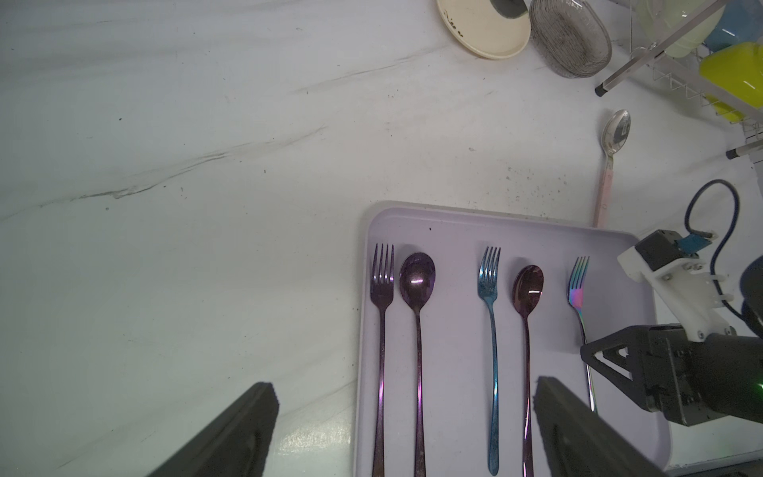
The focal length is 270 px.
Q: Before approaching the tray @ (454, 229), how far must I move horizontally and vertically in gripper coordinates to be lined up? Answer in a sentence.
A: The in-plane displacement from the gripper axis to the tray @ (454, 229) amounts to 78 millimetres to the right and 43 millimetres down.
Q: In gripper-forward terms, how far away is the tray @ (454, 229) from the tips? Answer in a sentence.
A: Along where the gripper points, the separation between its tips and the tray @ (454, 229) is 218 millimetres.
